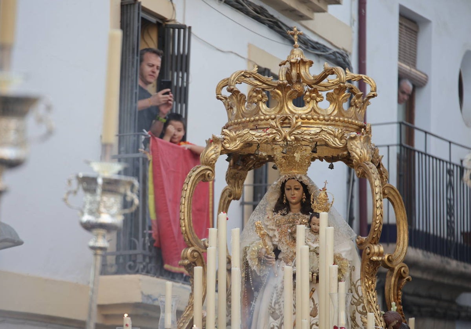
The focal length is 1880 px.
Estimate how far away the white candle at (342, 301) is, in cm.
748.4
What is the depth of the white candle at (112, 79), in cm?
336.7
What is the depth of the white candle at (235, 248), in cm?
759.8
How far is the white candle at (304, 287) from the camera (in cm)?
758.6
